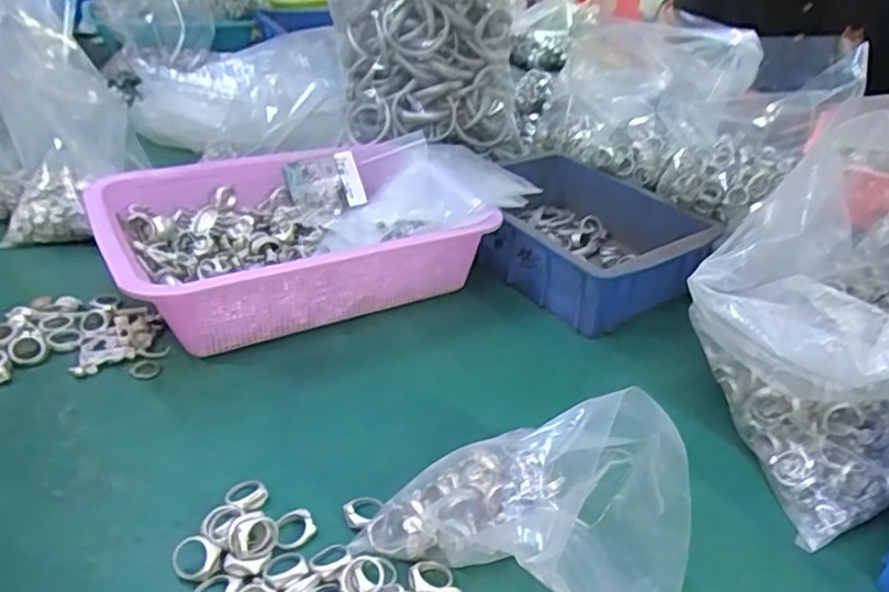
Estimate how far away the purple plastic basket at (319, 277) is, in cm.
56.9
